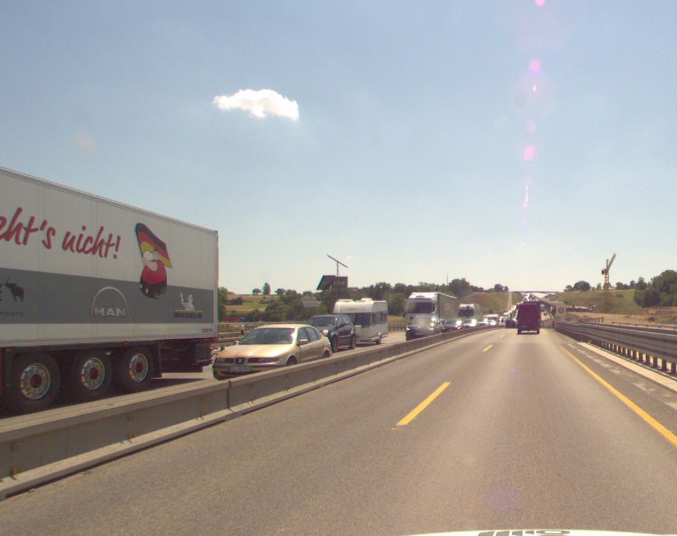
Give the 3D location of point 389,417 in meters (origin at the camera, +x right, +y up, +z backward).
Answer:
(0.82, -2.27, -8.92)

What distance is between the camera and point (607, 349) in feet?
73.4

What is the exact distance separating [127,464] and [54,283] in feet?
19.2

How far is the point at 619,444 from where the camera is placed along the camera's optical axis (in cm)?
605

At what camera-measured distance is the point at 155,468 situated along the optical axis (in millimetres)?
6625

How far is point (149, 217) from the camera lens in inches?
574

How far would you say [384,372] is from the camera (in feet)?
53.9

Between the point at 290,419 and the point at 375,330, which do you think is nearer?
the point at 290,419

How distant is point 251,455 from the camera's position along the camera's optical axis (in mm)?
6933

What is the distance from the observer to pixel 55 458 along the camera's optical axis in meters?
6.54

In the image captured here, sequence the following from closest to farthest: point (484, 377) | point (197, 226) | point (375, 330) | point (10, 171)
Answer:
point (10, 171) < point (484, 377) < point (197, 226) < point (375, 330)

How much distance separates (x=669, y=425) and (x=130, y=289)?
11.2 m

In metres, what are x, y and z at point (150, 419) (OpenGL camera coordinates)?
(-2.13, -1.84, -7.88)

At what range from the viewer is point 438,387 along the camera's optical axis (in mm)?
12445

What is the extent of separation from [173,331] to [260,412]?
563 centimetres

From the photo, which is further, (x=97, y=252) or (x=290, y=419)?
(x=97, y=252)

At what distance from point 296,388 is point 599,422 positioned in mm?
6541

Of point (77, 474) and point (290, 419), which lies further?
point (290, 419)

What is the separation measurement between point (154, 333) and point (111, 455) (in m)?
7.62

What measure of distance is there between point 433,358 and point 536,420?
13.9 meters

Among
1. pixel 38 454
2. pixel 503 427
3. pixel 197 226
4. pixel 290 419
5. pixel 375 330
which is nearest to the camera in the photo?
pixel 38 454

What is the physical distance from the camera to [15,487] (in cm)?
598

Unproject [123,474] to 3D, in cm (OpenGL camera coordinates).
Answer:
(-200, -205, -648)
